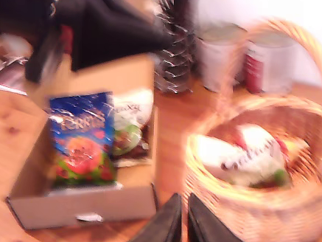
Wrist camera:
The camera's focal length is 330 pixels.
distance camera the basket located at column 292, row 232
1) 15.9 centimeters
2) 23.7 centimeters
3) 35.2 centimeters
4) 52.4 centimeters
3)
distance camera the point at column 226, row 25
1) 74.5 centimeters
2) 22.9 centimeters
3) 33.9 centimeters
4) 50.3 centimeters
1)
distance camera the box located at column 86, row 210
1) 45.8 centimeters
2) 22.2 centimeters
1)
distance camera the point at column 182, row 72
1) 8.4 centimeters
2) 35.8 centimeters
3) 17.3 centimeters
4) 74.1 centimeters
4)
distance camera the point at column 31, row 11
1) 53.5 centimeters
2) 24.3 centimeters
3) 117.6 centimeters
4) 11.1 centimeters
2)
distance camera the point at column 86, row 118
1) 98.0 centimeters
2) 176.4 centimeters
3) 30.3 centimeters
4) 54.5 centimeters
4)
